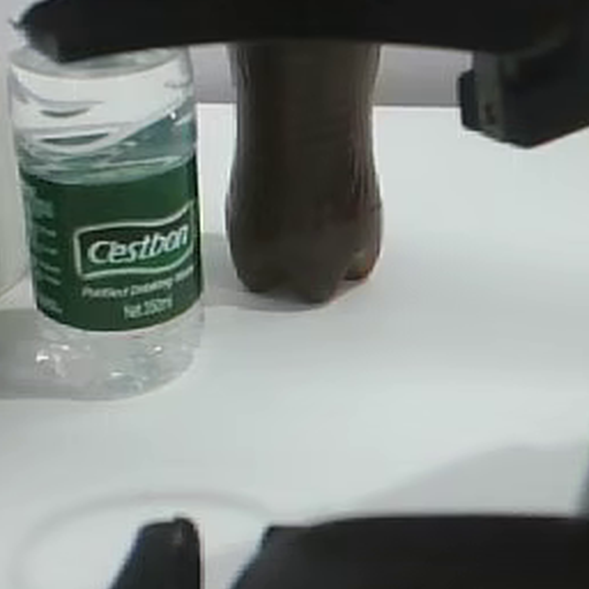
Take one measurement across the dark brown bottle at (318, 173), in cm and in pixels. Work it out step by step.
Physical size ≈ 5.4 cm
Endpoints: (231, 173), (376, 173)
Apparent size = 376 − 231 = 145 px
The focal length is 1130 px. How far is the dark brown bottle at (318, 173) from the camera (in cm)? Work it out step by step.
Distance from the camera = focal length × physical size / apparent size = 1130 × 5.4 / 145 = 42.1 cm
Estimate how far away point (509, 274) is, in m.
0.443
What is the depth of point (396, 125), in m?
0.586
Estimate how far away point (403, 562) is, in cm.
8.0
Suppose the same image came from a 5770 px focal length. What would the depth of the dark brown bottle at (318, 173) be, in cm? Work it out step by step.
Distance from the camera = focal length × physical size / apparent size = 5770 × 5.4 / 145 = 214.9 cm
